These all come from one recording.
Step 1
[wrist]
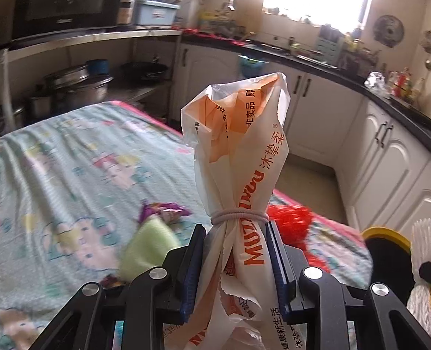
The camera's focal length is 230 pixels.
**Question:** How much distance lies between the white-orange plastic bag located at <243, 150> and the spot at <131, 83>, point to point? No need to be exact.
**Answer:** I get 1383 millimeters.

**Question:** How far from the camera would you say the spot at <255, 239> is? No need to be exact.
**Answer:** Close to 95 millimeters.

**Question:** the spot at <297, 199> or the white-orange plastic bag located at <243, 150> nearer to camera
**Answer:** It looks like the white-orange plastic bag located at <243, 150> is nearer.

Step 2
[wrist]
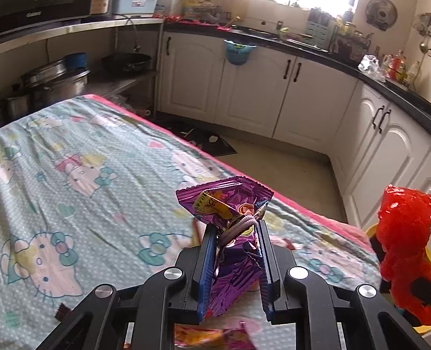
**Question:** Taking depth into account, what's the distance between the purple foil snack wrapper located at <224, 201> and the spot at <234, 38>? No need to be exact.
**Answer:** It's about 1314 millimeters.

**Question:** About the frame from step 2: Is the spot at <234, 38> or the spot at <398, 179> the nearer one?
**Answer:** That's the spot at <398, 179>.

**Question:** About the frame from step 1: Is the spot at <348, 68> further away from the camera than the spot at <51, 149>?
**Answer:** Yes

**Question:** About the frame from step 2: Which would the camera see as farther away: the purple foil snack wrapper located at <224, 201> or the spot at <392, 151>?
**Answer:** The spot at <392, 151> is farther.

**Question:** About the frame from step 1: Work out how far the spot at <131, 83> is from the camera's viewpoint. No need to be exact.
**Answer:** Estimated at 1261 millimeters.

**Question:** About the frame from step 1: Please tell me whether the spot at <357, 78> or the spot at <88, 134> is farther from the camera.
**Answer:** The spot at <357, 78> lies farther out.

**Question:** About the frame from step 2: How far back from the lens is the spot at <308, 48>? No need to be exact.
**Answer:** 1177 millimeters or so.

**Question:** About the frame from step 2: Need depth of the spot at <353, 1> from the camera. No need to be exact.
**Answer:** About 1200 millimeters from the camera.

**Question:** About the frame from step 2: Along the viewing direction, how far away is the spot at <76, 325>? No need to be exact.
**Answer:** 49 millimeters.

